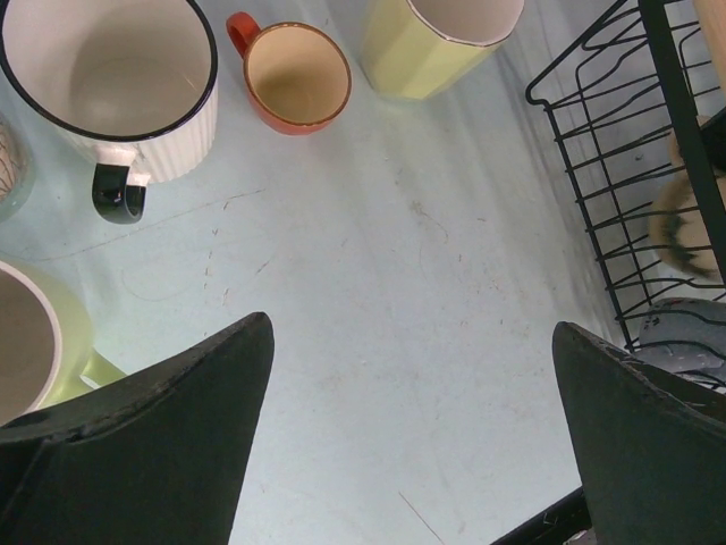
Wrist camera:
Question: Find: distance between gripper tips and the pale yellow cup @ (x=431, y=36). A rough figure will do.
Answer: 8 inches

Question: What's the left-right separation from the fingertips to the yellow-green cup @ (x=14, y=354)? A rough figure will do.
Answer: 9 inches left

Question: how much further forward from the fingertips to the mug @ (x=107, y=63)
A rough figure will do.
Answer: 8 inches

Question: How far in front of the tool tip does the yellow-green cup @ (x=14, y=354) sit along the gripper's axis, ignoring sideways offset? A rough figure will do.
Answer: 2 inches

